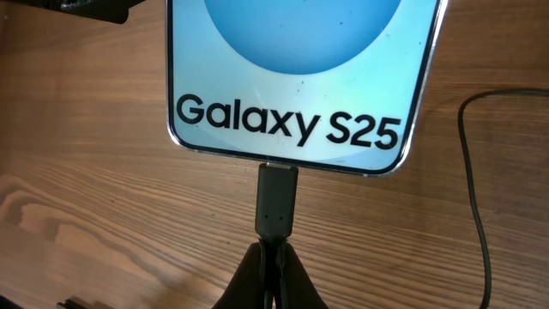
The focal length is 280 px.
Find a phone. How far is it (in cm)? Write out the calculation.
Location: (298, 73)
Opposite edges: (167, 87), (424, 87)
Size in the image = 424 − 167 = 257 px
Physical size ≈ 6.7 cm
Depth = focal length × physical size / size in the image = 280 × 6.7 / 257 = 7.3 cm
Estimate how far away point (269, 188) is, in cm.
8.5
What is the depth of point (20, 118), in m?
0.60
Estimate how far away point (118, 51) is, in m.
0.50
